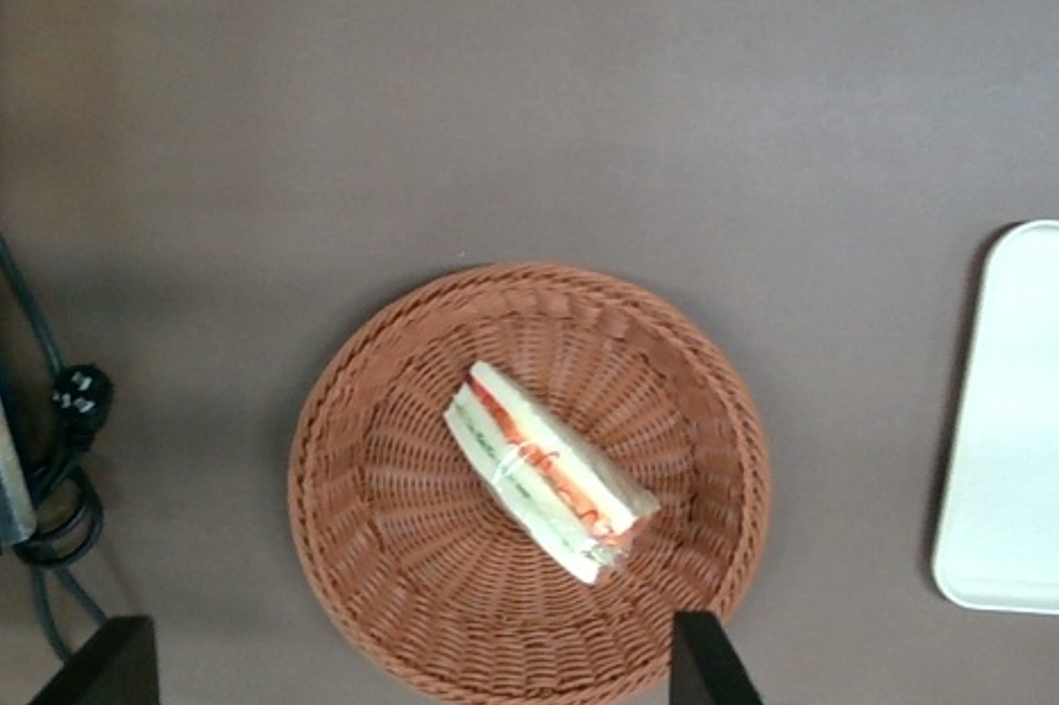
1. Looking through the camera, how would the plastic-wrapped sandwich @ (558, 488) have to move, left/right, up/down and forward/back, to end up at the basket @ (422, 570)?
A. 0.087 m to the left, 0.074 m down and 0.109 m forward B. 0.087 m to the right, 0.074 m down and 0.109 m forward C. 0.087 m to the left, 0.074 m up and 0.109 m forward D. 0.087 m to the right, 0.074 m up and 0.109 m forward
A
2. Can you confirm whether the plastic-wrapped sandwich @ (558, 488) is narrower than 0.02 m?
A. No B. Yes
A
